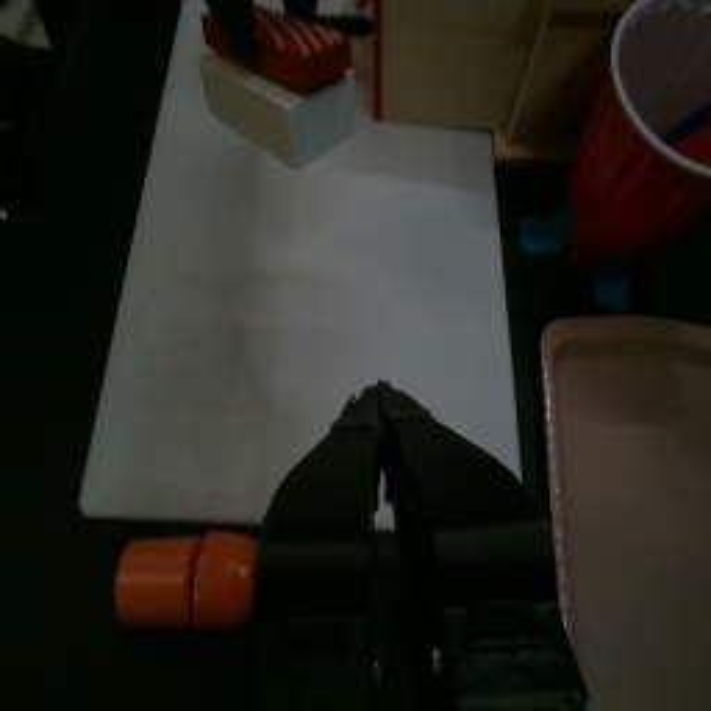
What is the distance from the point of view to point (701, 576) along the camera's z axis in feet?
0.828

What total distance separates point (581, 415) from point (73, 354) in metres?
0.342

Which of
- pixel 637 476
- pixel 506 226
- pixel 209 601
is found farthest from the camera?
pixel 506 226

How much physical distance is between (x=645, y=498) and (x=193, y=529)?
0.277 m

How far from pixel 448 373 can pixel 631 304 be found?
14.3cm

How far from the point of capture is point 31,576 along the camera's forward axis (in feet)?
0.823

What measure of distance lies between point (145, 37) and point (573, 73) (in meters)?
0.363

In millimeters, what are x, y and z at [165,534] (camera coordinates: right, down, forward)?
(-113, 80, 260)

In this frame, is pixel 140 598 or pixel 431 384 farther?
pixel 431 384

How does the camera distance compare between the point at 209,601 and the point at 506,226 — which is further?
the point at 506,226

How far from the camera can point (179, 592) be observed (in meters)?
0.224

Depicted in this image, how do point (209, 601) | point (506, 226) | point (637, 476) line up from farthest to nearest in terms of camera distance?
1. point (506, 226)
2. point (637, 476)
3. point (209, 601)

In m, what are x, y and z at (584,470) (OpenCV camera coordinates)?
(0.144, 0.053, 0.272)

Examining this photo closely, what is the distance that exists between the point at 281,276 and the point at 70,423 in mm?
156

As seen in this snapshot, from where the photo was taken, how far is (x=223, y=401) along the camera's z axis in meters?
0.285

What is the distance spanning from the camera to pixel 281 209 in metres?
0.332

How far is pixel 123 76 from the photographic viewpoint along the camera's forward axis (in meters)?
0.380

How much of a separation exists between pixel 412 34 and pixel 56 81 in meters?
0.311

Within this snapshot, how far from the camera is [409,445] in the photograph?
0.102 m

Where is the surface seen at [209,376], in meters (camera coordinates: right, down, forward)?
(-0.097, 0.010, 0.290)

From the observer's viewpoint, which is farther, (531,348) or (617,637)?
(531,348)

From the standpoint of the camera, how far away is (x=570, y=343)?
291 mm

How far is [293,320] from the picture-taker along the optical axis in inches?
11.95
